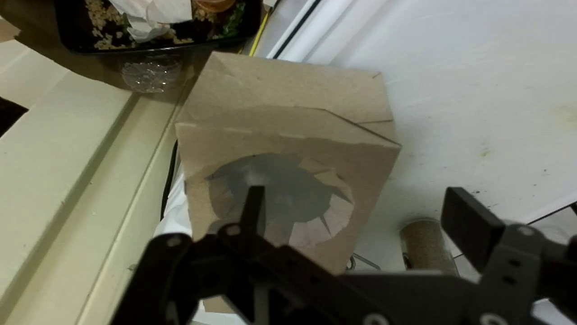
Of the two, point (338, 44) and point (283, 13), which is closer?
point (338, 44)

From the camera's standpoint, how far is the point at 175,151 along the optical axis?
19.19 inches

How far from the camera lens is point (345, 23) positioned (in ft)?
0.627

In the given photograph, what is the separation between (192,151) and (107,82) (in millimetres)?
317

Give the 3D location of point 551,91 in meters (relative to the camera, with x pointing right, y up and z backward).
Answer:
(0.170, 0.047, -0.217)

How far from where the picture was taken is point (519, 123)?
0.236 m

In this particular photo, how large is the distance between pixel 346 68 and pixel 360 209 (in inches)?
3.50

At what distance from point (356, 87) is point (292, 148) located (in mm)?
64

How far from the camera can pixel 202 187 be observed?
17.9cm

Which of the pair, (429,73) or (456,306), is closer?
(456,306)

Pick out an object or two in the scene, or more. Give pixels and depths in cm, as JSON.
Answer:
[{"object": "jar", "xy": [425, 246], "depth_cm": 29.3}]

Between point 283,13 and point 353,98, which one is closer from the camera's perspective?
point 353,98

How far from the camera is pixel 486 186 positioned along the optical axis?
28.0 centimetres

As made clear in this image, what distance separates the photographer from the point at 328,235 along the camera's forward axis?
0.670 ft

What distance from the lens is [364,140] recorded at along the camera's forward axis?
158 millimetres

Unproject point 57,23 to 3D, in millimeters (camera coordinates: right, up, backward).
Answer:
(-244, 147, -346)

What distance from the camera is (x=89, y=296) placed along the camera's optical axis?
328mm
